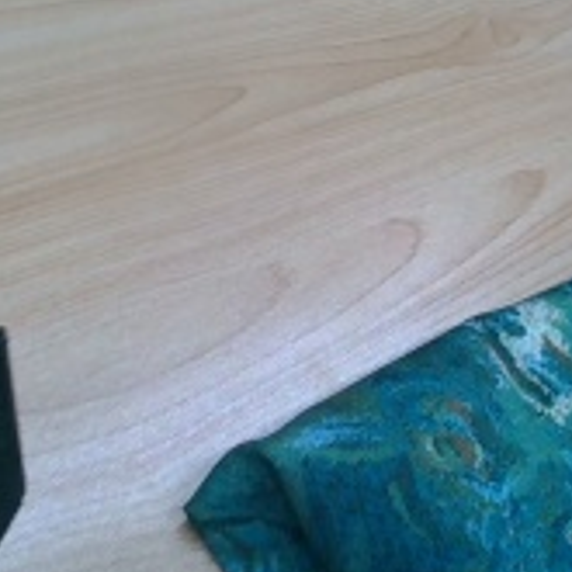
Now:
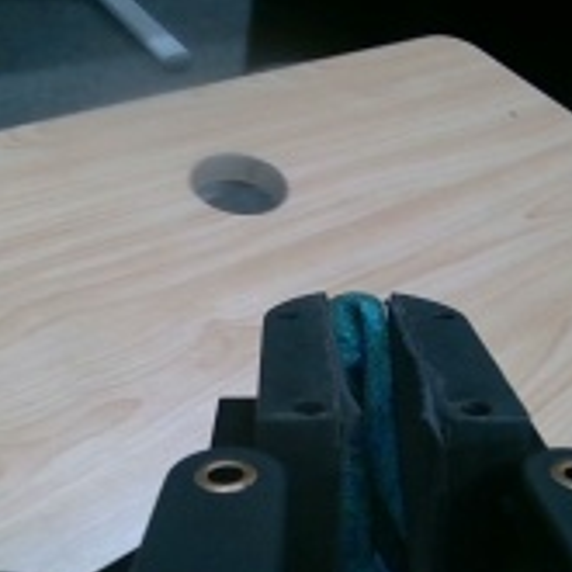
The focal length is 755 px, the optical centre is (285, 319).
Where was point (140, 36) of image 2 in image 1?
out of view
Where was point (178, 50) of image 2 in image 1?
out of view
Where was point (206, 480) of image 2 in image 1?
on the gripper
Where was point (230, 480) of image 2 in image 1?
on the gripper
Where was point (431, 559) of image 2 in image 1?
on the gripper
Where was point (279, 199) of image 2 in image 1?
out of view
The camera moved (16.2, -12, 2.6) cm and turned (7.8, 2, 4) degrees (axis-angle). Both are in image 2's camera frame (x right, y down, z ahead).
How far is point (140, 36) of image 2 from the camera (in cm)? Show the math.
Same point in image 1: out of view, so can't triangulate
Depth by eye: about 165.6 cm
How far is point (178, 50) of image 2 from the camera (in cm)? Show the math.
Same point in image 1: out of view, so can't triangulate
Depth by eye: about 162.7 cm
